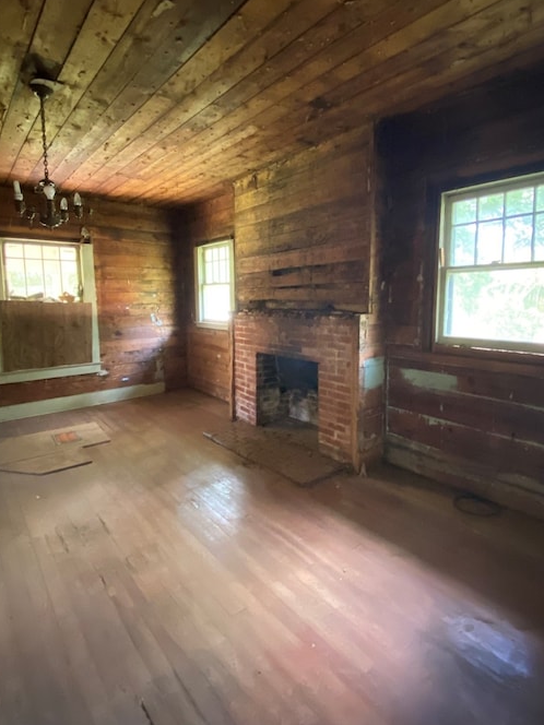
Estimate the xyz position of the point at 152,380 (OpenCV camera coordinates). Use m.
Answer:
(-1.79, 0.25, 5.81)

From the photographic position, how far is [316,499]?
2.91 m

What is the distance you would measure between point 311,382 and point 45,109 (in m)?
3.35

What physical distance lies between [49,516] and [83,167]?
10.6 ft

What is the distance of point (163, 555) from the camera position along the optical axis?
2316mm

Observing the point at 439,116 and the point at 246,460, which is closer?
the point at 439,116

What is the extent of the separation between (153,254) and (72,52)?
372cm

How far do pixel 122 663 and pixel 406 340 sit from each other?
2671 mm

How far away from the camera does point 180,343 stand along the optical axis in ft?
19.8

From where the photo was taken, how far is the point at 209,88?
2282mm

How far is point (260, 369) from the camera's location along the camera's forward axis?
4352 millimetres

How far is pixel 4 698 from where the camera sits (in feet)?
4.92

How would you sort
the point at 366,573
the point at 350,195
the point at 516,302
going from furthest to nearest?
the point at 350,195 → the point at 516,302 → the point at 366,573

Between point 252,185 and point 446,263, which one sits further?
point 252,185

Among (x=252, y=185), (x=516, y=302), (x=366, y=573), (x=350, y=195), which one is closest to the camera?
(x=366, y=573)

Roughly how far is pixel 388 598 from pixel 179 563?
111 centimetres

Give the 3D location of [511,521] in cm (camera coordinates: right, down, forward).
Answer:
(153, 100, 259)

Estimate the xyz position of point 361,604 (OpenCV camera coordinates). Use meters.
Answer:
(0.43, 1.16, 1.97)

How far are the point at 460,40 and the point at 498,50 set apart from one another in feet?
0.90

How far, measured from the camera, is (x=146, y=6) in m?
1.60

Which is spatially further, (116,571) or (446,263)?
(446,263)

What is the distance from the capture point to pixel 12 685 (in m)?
1.55

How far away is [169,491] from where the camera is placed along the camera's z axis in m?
3.02
